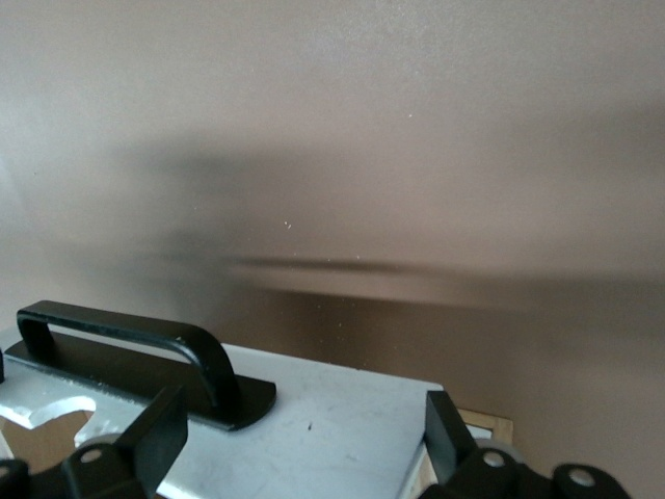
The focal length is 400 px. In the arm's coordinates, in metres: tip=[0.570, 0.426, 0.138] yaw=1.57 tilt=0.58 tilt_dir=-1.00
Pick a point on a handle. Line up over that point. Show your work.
Handle: pixel (188, 340)
Spot straight below the gripper: (315, 388)
Gap right in the image ≈ -0.043 m
Gap up in the image ≈ 0.026 m
Image right, in the arm's axes = (cos(yaw), sin(yaw)) = (cos(1.57), sin(1.57)) = (0.001, 1.000)
Image up, in the arm's axes = (-sin(yaw), cos(yaw)) = (-1.000, 0.001)
Move = gap right × image right + gap up × image up = -0.043 × (0.001, 1.000) + 0.026 × (-1.000, 0.001) = (-0.026, -0.043) m
Target = tip + move = (0.570, 0.426) + (-0.026, -0.043) = (0.544, 0.383) m
Length of the move = √((-0.026)² + (-0.043)²) = 0.050 m
Lined up already (within 0.02 m)? 0.050 ≥ 0.02, so no
